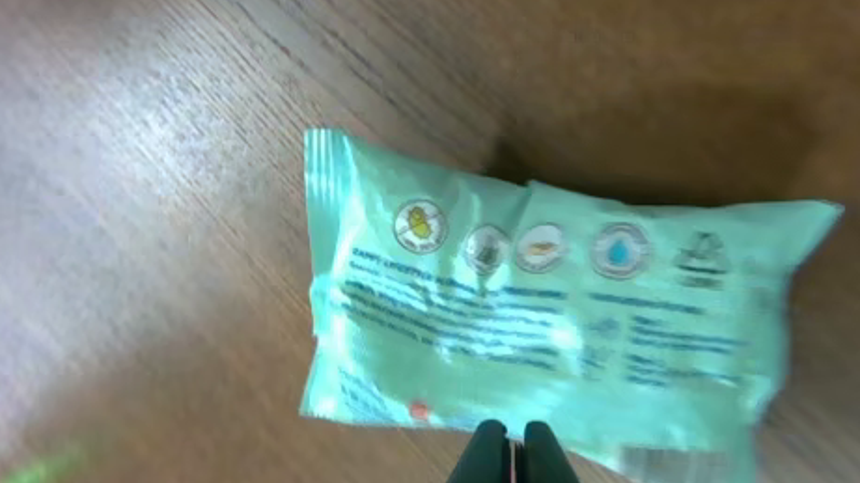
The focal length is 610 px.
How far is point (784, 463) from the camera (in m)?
0.163
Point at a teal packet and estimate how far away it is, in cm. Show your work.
Position in the image: (523, 304)
Edge pixels: (313, 304), (783, 373)
Span in the image = sqrt((783 - 313)**2 + (373 - 304)**2) = 475 px
Actual span ~ 11.4 cm
Distance = focal length * actual span / span in the image = 610 * 11.4 / 475 = 14.6 cm
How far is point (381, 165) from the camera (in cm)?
14.1
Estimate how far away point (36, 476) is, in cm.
27.1
